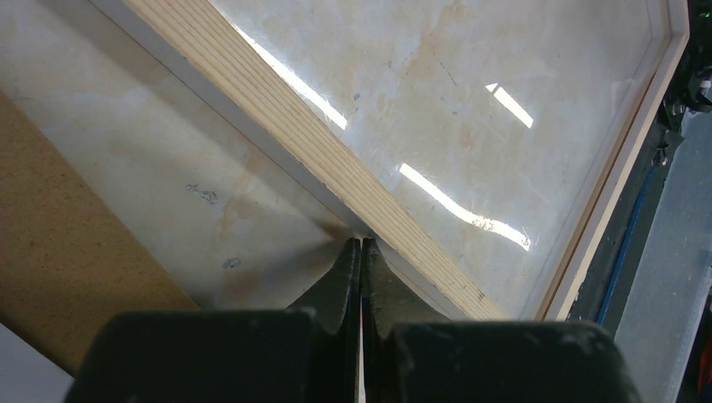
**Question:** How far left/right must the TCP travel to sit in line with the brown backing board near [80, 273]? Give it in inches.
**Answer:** 3 in to the left

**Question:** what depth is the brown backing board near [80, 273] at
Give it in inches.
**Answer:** 4 in

